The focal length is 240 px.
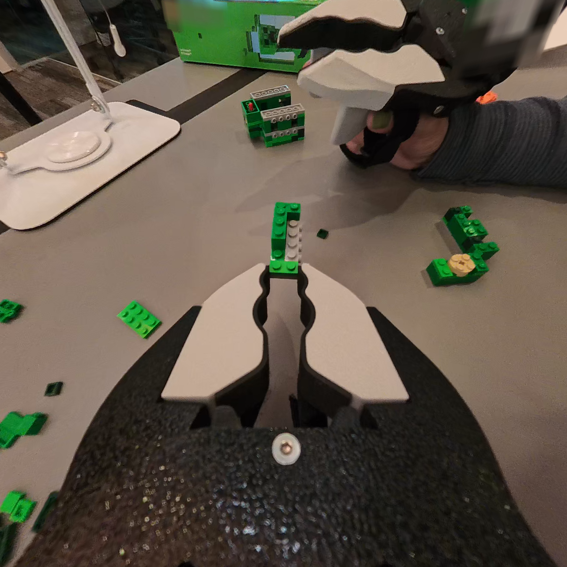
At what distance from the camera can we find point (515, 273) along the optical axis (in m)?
0.186

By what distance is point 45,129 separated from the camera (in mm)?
337

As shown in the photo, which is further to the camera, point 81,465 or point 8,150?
point 8,150

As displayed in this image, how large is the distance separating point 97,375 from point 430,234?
284 millimetres

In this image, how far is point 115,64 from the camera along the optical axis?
6.998ft

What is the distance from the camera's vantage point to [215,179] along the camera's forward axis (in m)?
0.265

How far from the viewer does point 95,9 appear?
1728 mm

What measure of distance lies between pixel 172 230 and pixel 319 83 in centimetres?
17.0

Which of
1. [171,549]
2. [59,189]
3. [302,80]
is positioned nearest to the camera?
[171,549]

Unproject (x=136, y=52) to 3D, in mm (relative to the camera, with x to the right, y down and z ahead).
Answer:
(-1397, -2202, 2267)

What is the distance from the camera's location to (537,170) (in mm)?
210

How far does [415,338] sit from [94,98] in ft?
1.516

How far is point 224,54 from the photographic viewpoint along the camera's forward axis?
0.400m

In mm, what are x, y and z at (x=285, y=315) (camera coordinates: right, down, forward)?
(1, 24, 179)

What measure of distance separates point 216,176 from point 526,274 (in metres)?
0.300

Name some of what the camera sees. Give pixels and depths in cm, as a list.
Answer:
- green set box [242, 33]: 36.9 cm

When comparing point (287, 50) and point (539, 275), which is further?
point (287, 50)

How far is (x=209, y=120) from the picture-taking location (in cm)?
33.1
